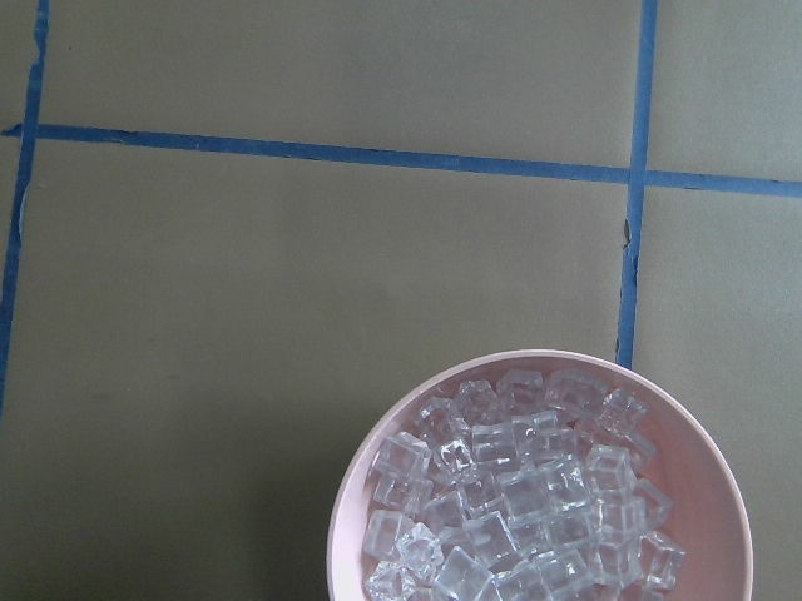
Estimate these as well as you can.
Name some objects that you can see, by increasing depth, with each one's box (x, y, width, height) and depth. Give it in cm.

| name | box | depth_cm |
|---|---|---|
| pink bowl | [327, 349, 426, 252] | 29.7 |
| clear plastic cube | [434, 547, 58, 54] | 30.7 |
| clear plastic cube | [598, 389, 50, 45] | 30.8 |
| clear plastic cube | [585, 444, 50, 58] | 30.9 |
| clear plastic cube | [544, 507, 51, 44] | 31.3 |
| clear plastic cube | [539, 460, 51, 52] | 31.4 |
| clear plastic cube | [465, 512, 51, 59] | 31.5 |
| clear plastic cube | [499, 470, 51, 50] | 31.6 |
| clear plastic cube | [640, 531, 47, 60] | 31.7 |
| clear plastic cube | [396, 523, 48, 59] | 31.7 |
| clear plastic cube | [373, 432, 58, 48] | 32.2 |
| clear plastic cube | [457, 472, 47, 46] | 32.2 |
| clear plastic cube | [633, 478, 41, 52] | 32.3 |
| clear plastic cube | [472, 421, 44, 49] | 32.4 |
| clear plastic cube | [422, 491, 45, 44] | 32.5 |
| clear plastic cube | [363, 510, 51, 51] | 32.5 |
| clear plastic cube | [432, 438, 47, 47] | 32.5 |
| clear plastic cube | [373, 475, 61, 41] | 32.8 |

